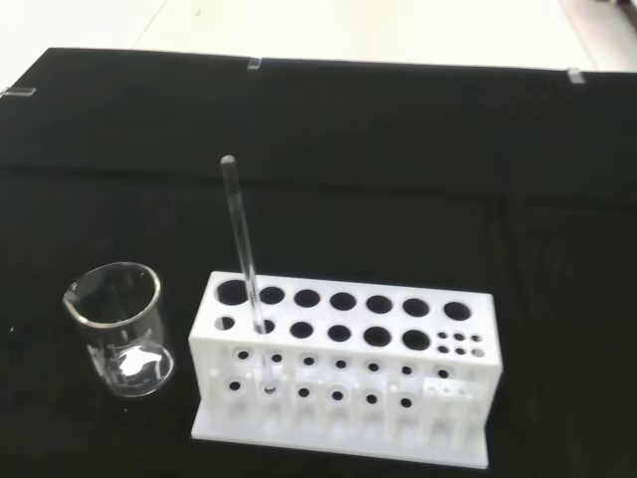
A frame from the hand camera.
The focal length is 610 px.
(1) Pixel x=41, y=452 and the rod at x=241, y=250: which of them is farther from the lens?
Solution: pixel x=41, y=452
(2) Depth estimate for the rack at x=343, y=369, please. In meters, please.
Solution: 0.528
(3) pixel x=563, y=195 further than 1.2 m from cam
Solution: Nope
